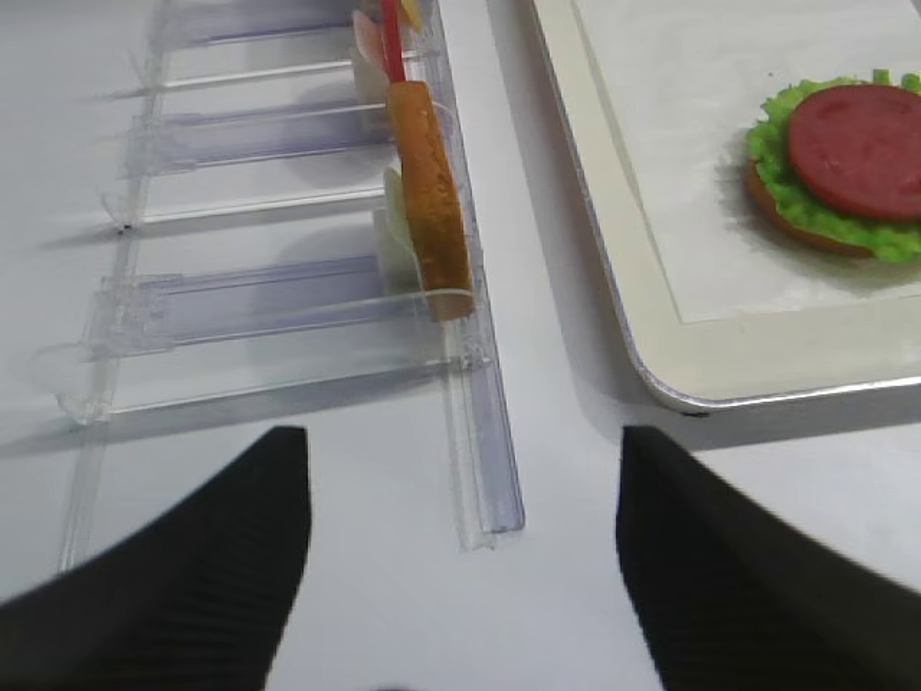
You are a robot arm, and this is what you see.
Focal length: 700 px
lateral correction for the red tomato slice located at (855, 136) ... Right: 0.188 meters.
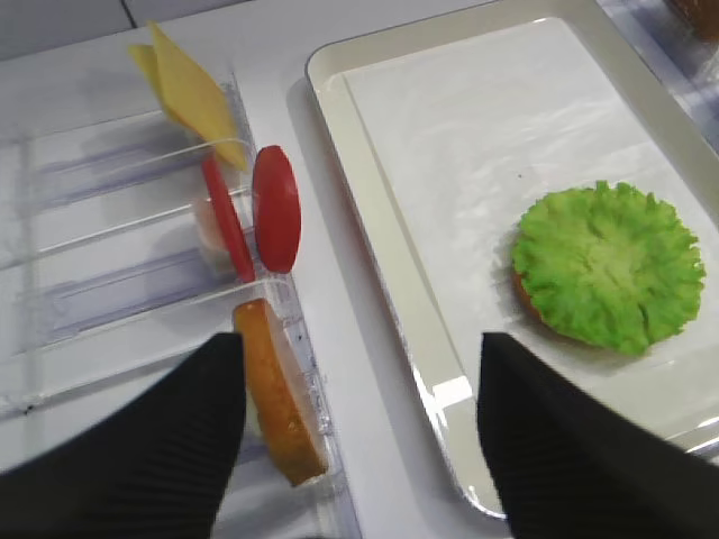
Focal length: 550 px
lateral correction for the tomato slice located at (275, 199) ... Left: 0.050 meters.
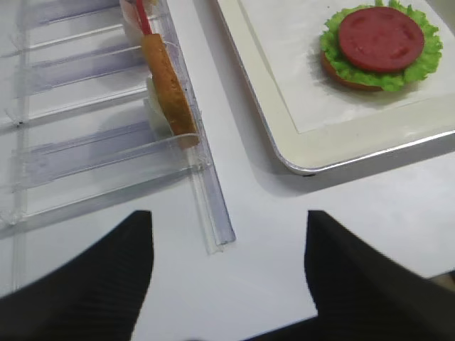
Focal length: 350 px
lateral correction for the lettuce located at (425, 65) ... Right: 0.189 meters.
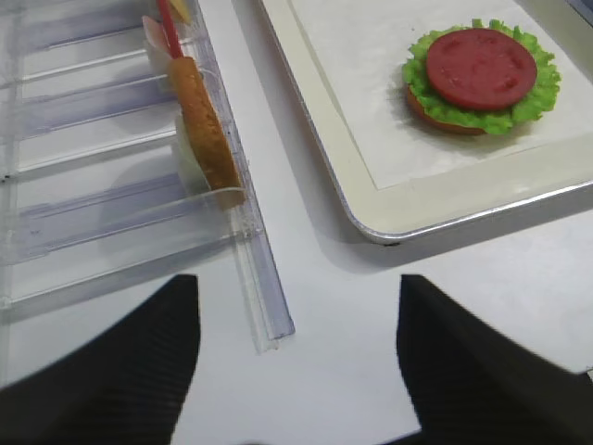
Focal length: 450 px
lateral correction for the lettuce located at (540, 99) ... Right: 0.181 meters.
